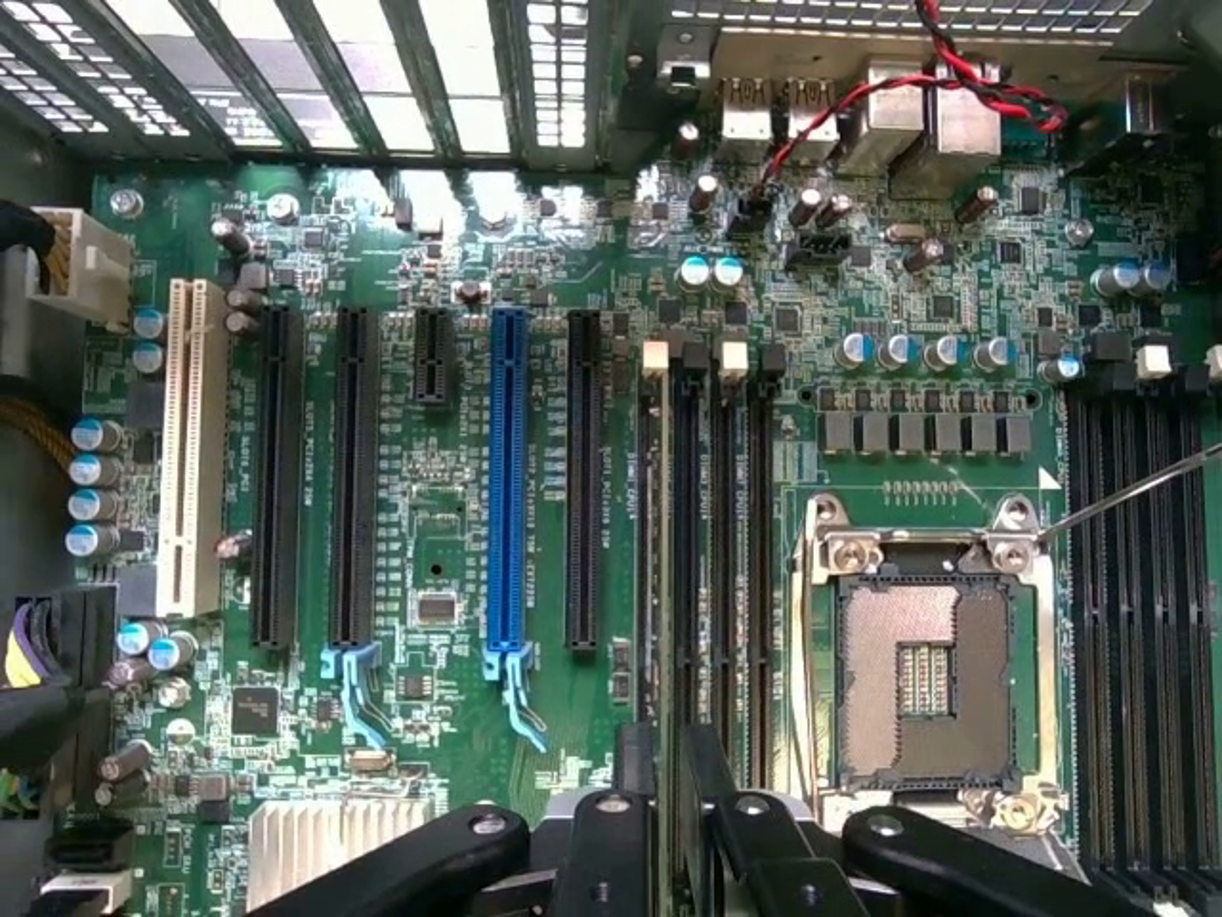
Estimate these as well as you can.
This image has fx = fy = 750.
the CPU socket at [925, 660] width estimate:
4.9 centimeters
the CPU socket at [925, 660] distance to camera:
21.0 centimeters
